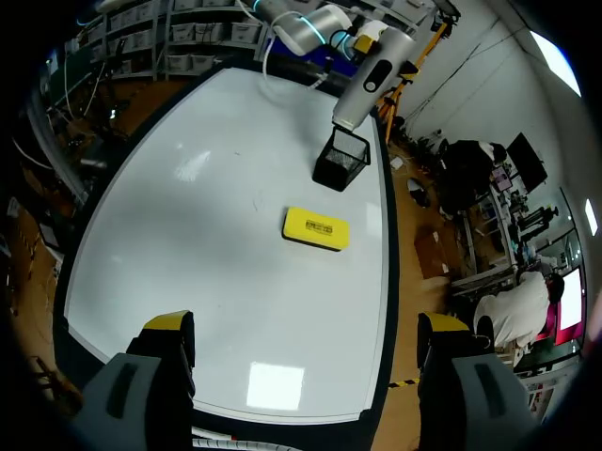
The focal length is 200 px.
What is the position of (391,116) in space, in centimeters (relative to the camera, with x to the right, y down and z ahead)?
(83.8, -111.2, 157.4)

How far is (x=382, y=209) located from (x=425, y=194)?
1882 mm

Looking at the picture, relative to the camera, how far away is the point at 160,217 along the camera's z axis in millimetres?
262

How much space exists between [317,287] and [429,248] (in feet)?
4.830

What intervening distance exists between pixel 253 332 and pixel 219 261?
4.51 inches

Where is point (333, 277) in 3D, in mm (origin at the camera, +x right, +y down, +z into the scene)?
(46, 80, 323)

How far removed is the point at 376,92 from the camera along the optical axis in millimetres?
217

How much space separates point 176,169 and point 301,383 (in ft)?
1.392

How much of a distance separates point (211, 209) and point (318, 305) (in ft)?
0.764

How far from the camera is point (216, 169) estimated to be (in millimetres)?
331

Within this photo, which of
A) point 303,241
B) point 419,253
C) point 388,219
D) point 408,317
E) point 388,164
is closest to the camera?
point 303,241

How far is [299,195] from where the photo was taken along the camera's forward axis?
1.201 ft

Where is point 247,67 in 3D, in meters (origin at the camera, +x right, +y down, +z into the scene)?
(-0.217, -0.611, 0.534)

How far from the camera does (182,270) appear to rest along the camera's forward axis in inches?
9.72

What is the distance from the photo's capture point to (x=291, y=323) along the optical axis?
0.890ft

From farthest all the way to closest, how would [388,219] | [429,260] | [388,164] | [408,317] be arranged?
1. [429,260]
2. [408,317]
3. [388,164]
4. [388,219]

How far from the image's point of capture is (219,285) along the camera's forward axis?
10.22 inches

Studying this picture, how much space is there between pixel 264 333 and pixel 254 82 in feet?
2.227

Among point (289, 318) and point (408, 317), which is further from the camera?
point (408, 317)

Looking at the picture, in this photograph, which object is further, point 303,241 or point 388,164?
point 388,164

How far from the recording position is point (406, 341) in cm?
117.2

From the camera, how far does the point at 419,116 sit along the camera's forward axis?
2.007 meters

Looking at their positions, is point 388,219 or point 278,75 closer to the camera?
point 388,219
